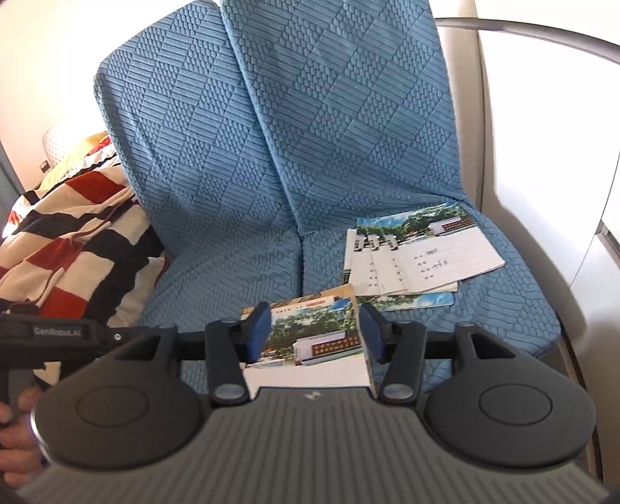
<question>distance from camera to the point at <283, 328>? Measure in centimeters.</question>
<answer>I'd estimate 37.8 cm.</answer>
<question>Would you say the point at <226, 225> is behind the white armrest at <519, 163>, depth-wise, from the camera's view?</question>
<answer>Yes.</answer>
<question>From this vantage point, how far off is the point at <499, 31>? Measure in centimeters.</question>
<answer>Close to 31.2 cm.</answer>
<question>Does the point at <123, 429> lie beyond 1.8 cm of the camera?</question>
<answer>Yes.</answer>
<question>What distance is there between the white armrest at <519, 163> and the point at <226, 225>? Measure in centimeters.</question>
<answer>Just about 61.9 cm.</answer>
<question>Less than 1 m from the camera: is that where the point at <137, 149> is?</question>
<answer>Yes.</answer>
